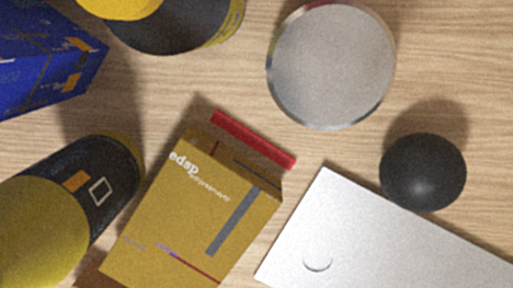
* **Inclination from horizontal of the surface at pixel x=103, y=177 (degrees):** 90
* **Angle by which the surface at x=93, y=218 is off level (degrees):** 90
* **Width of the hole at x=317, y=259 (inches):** 1.0
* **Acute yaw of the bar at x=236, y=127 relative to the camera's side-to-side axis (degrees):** 33
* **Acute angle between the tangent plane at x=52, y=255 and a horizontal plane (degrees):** 63
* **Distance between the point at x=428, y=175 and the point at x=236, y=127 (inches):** 5.4
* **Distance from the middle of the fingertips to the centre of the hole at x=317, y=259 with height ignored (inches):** 3.7
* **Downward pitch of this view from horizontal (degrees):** 74
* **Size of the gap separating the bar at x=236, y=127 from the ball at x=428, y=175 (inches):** 2.4
